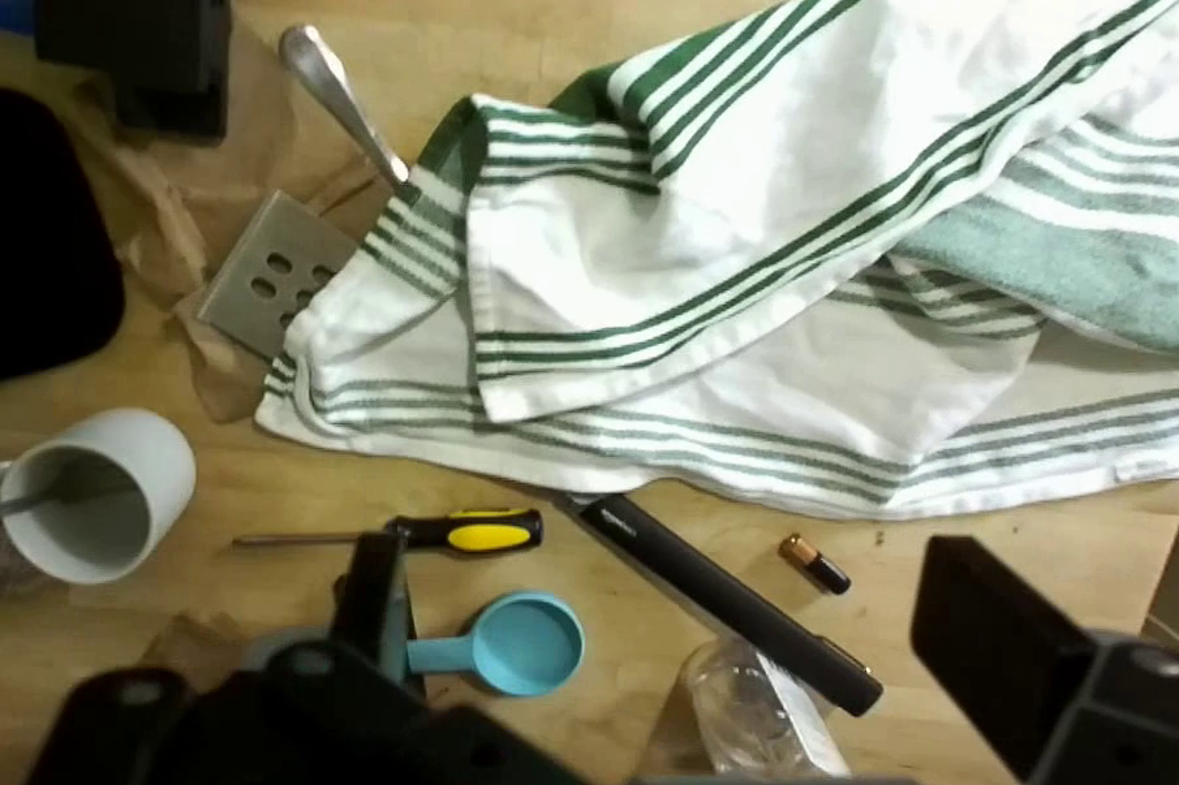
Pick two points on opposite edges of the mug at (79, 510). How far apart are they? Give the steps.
Real span ≈ 10.7 cm
Endpoints: (14, 547), (190, 449)
Span in pixels = √((190 - 14)² + (547 - 449)²) = 201 px
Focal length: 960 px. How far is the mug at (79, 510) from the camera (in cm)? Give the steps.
Depth = focal length · real span / span in pixels = 960 · 10.7 / 201 = 51.1 cm
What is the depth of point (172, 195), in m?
0.531
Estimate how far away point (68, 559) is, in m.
0.521
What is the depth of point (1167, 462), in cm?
57.4
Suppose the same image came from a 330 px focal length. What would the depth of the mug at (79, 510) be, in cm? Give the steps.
Depth = focal length · real span / span in pixels = 330 · 10.7 / 201 = 17.6 cm
